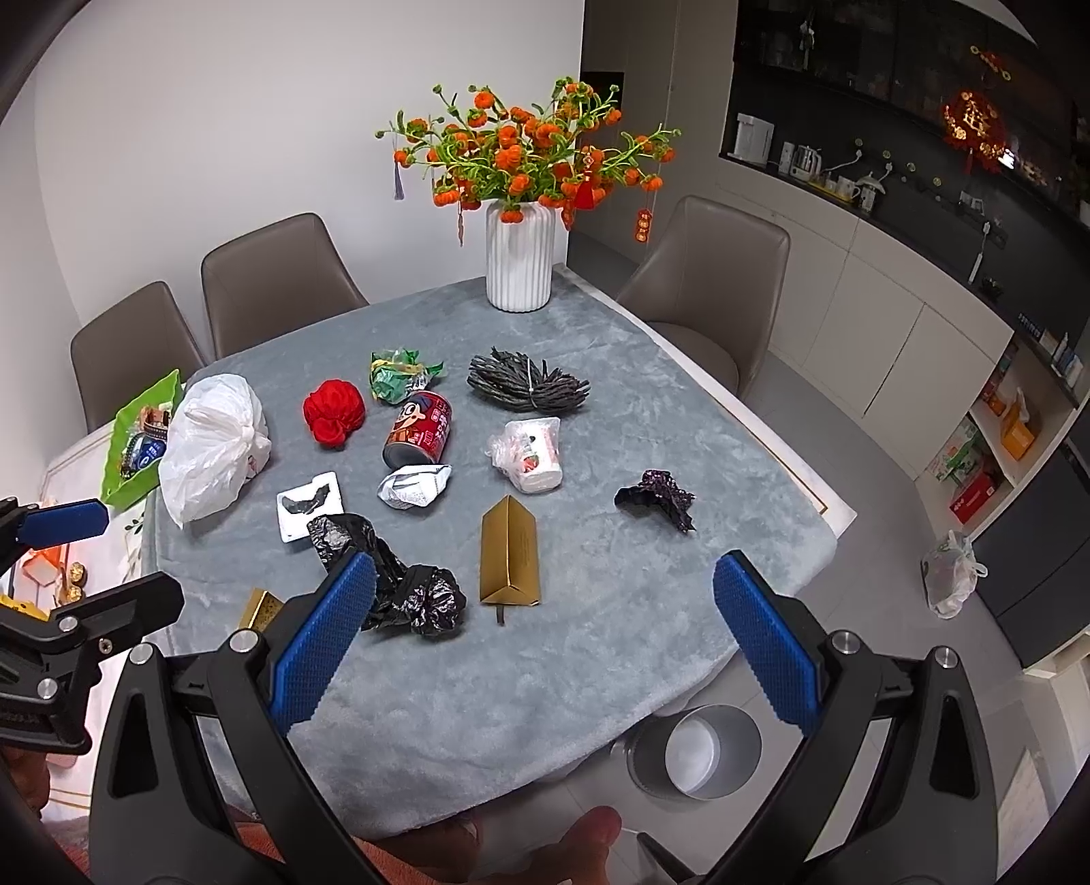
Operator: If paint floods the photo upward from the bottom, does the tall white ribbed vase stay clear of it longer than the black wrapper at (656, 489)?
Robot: yes
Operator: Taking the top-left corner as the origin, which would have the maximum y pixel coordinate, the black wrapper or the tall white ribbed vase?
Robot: the black wrapper
